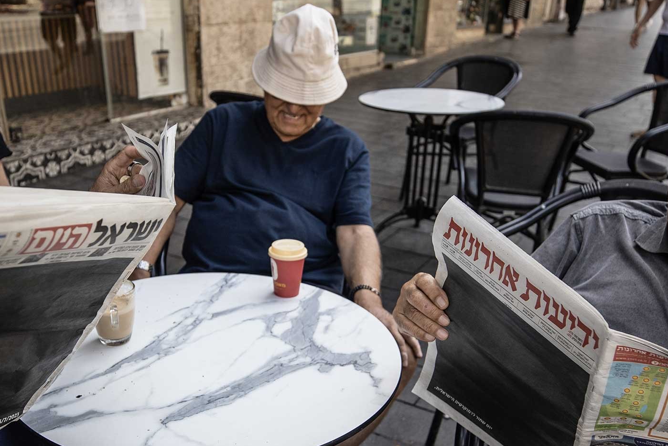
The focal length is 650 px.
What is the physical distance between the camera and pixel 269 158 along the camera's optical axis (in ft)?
7.63

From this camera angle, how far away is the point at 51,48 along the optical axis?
5.51m

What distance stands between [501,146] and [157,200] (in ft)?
9.36

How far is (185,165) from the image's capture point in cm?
239

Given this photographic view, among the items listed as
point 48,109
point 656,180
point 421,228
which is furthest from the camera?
point 48,109

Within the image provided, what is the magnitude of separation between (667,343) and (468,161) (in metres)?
3.04

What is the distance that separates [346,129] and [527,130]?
1.45 meters

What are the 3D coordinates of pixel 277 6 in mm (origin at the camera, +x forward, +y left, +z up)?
(8242, 726, 2542)

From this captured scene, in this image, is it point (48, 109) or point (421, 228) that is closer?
point (421, 228)

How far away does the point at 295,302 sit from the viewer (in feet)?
5.86

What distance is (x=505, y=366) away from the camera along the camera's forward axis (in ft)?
3.88

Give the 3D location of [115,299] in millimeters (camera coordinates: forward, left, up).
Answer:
(1434, 503, -176)

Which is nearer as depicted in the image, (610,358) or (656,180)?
(610,358)

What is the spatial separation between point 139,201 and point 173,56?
5642 millimetres

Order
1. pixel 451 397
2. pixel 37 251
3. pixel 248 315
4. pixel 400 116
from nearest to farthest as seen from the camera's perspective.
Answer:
pixel 37 251 < pixel 451 397 < pixel 248 315 < pixel 400 116

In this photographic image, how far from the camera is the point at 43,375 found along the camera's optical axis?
1.07m

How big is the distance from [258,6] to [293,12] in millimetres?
4906

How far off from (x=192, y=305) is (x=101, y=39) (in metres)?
4.52

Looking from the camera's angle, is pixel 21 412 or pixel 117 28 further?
pixel 117 28

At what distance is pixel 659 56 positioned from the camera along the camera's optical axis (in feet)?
20.4

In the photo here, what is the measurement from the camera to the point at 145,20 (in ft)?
19.3

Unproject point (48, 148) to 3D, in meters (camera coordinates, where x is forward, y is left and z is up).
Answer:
(5.09, 2.28, 0.58)

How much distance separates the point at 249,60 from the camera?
6860 mm
